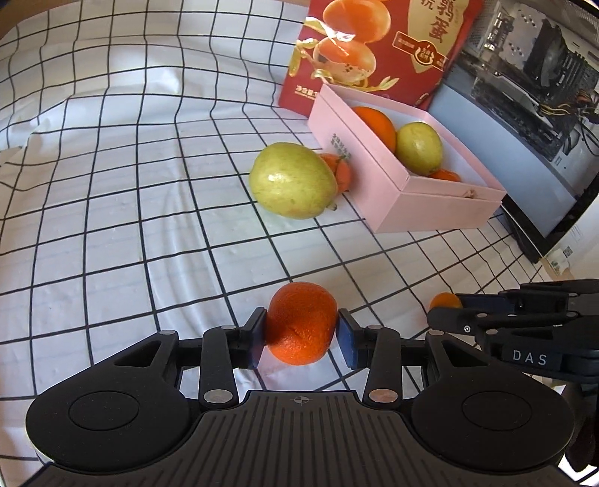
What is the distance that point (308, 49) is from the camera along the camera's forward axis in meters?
0.313

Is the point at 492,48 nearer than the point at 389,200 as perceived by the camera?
No

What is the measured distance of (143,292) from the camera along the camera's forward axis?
6.30 inches

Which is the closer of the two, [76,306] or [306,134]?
[76,306]

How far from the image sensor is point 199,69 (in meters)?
0.281

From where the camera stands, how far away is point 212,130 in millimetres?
298

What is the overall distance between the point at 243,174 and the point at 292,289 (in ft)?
0.529

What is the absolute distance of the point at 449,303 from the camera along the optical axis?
0.187 m

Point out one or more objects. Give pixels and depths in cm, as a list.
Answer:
- deep-orange mandarin (301,324): 12.5 cm
- grid-patterned tablecloth (112,232): 17.9 cm

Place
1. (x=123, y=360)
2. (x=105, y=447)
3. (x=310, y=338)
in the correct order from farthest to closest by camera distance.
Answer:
1. (x=310, y=338)
2. (x=123, y=360)
3. (x=105, y=447)

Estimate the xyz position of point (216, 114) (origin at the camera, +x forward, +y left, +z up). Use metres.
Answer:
(0.323, 0.108, 0.171)

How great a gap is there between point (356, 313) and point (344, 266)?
42 mm

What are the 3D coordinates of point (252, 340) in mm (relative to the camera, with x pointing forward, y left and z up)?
(99, 18, -35)

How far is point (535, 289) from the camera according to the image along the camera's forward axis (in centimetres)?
16.4

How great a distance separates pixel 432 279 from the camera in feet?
0.791

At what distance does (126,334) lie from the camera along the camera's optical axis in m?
0.139

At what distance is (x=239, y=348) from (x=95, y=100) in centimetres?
31.4

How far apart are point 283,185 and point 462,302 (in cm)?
16.8
